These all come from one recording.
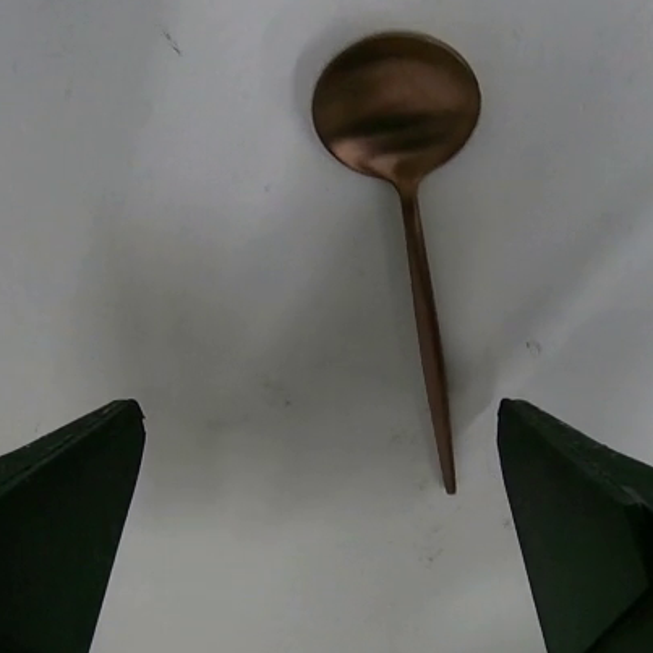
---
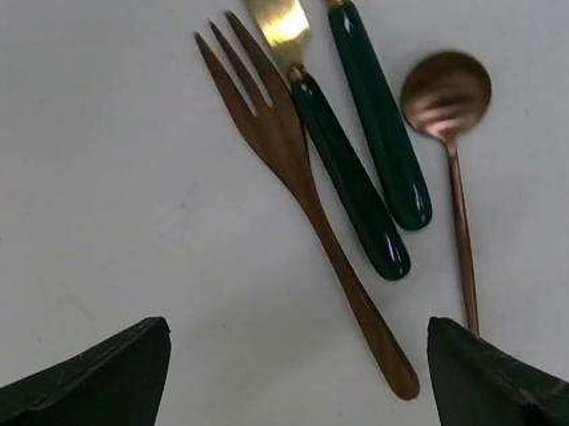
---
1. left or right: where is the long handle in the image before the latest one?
right
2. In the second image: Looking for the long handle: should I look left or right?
right
